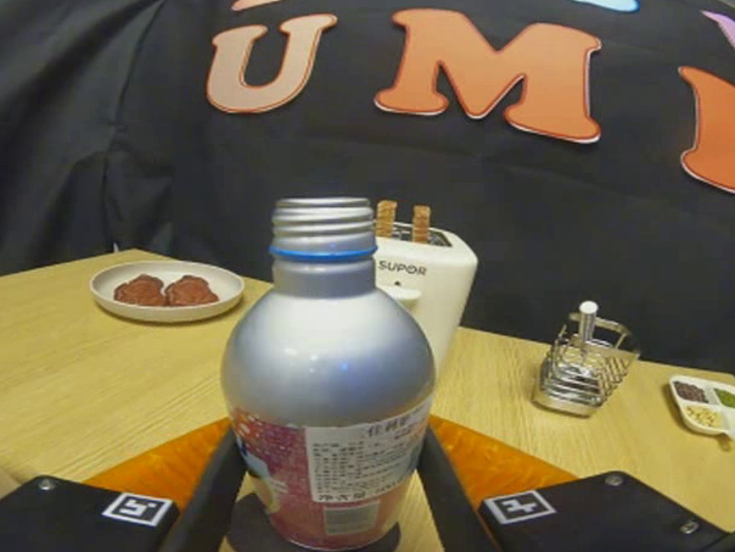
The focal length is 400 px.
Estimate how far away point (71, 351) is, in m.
0.33
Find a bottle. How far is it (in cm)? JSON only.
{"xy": [327, 380], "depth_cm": 9.6}
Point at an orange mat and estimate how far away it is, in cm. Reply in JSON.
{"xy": [504, 466], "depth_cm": 9.9}
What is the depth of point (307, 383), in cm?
9.6
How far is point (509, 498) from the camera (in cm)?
7.5
